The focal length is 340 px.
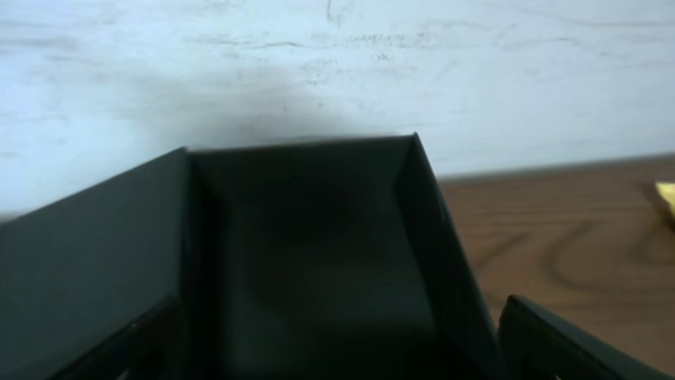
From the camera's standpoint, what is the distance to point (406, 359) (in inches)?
10.25

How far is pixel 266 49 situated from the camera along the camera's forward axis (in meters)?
0.223

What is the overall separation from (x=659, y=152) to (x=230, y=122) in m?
0.507

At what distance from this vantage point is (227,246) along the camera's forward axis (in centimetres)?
29.2

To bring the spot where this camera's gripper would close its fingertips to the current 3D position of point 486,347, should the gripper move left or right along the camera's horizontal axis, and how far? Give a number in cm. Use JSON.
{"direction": "right", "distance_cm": 8.8}

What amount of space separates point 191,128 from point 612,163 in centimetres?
46.1

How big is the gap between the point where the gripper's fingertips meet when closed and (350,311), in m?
0.192

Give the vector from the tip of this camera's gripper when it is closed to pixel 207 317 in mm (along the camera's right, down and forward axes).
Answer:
(-91, 54, 142)

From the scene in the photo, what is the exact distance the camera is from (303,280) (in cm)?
28.6

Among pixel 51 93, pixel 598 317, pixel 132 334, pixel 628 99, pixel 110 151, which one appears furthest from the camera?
pixel 628 99

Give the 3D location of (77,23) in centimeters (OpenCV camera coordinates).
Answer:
(-14.8, -9.4, 19.1)

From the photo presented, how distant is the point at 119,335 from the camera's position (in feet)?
0.227

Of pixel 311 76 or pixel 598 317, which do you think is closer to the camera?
pixel 311 76

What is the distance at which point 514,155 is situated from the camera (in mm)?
373

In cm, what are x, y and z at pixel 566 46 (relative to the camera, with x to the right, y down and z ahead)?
(18.3, -11.6, 27.4)

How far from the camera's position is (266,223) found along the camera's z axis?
310mm

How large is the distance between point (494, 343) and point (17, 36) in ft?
1.053

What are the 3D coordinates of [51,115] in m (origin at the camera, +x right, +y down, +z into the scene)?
(-0.198, -0.051, 0.232)

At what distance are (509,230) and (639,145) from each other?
0.732 feet

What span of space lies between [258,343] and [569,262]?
0.290 m

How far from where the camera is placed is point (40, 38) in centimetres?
19.3

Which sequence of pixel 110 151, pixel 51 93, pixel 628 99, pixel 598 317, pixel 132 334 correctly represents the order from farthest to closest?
pixel 628 99 → pixel 598 317 → pixel 110 151 → pixel 51 93 → pixel 132 334

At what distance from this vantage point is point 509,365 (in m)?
0.089

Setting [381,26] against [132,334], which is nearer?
[132,334]

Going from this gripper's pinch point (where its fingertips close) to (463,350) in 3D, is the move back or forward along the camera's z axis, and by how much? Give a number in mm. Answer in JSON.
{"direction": "forward", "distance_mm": 139}

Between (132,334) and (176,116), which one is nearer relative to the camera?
(132,334)

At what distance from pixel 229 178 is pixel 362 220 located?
0.125 meters
